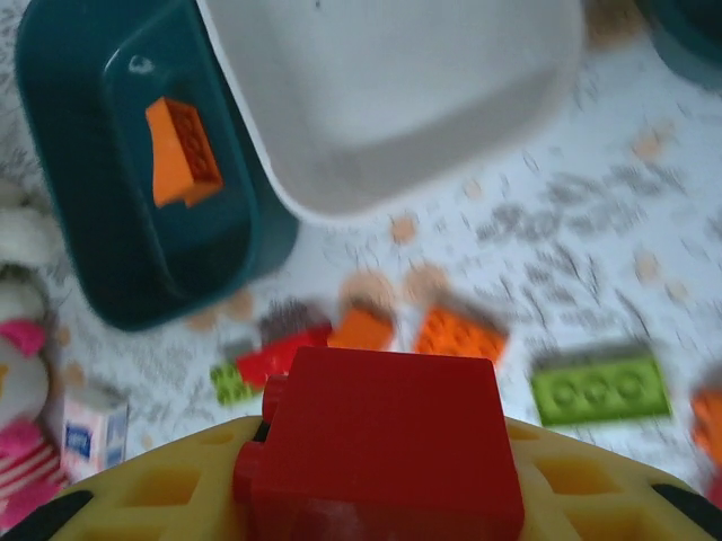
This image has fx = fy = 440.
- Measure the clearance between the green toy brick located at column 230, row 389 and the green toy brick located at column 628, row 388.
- 18.4 centimeters
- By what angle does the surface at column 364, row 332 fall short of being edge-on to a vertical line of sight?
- 44°
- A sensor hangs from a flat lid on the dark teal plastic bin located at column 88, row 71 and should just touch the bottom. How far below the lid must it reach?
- 6.3 centimeters
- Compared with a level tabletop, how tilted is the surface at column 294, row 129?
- 82°
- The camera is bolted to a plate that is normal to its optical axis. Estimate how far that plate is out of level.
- 24°
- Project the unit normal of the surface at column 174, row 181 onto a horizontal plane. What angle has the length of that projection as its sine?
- 2°
